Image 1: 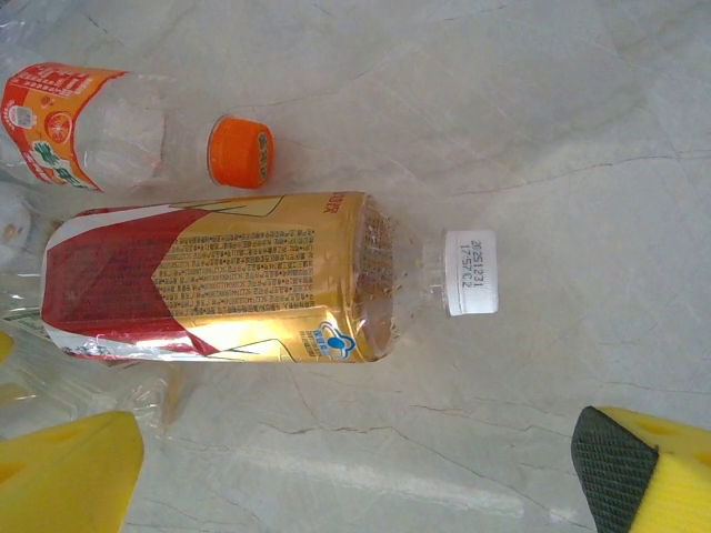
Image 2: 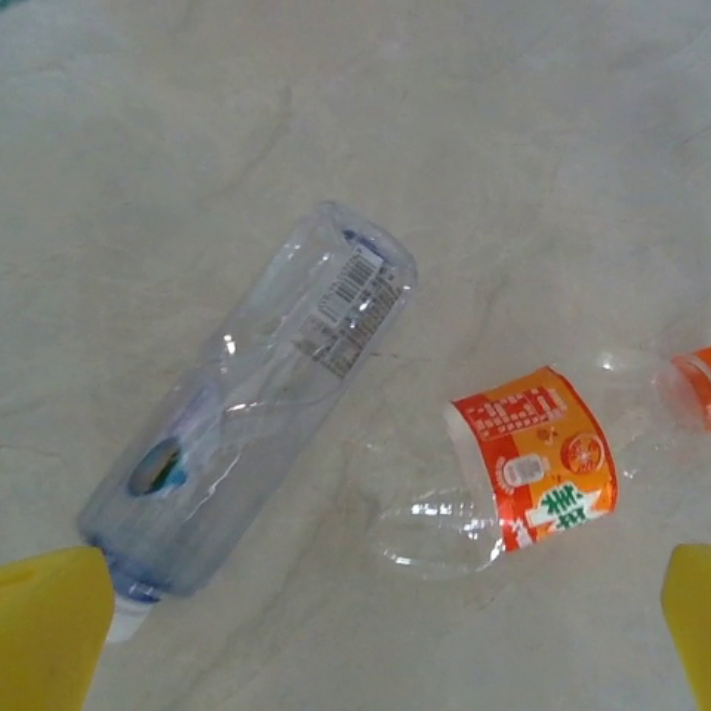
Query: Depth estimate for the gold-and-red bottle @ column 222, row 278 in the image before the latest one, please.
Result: It's roughly 15.3 cm from the lens.
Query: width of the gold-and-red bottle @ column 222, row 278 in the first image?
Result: I'd estimate 6.2 cm.
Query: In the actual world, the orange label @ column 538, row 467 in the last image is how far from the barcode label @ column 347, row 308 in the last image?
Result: My estimate is 8.5 cm.
